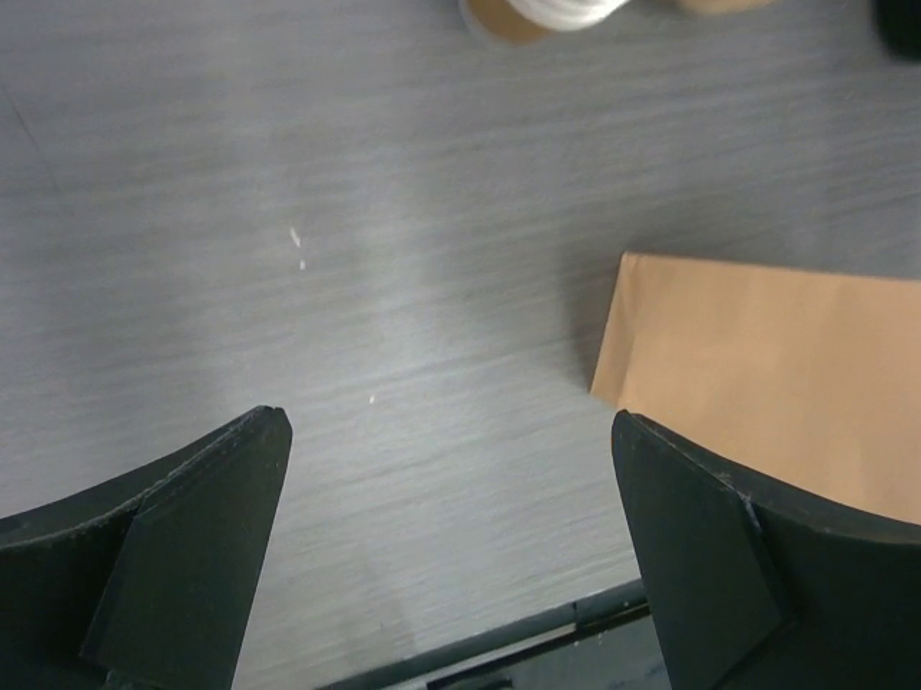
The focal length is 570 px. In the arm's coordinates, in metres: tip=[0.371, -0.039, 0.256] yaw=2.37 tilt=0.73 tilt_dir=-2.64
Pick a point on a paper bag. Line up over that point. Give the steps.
Paper bag: at (785, 370)
Where the gripper would land: (362, 313)
Error right in the picture ≈ 0.182 m
Error up in the picture ≈ -0.014 m
Picture right, in the arm's axes = (cos(yaw), sin(yaw)) = (cos(2.37), sin(2.37)) = (-0.717, 0.697)
Picture up, in the arm's axes = (-sin(yaw), cos(yaw)) = (-0.697, -0.717)
Move = error right × picture right + error up × picture up = 0.182 × (-0.717, 0.697) + (-0.014) × (-0.697, -0.717) = (-0.121, 0.137) m
New position = tip + move = (0.371, -0.039) + (-0.121, 0.137) = (0.250, 0.098) m
Length of the move = √((-0.121)² + 0.137²) = 0.183 m
Lined up to begin with (within 0.02 m)? 0.183 ≥ 0.02, so no
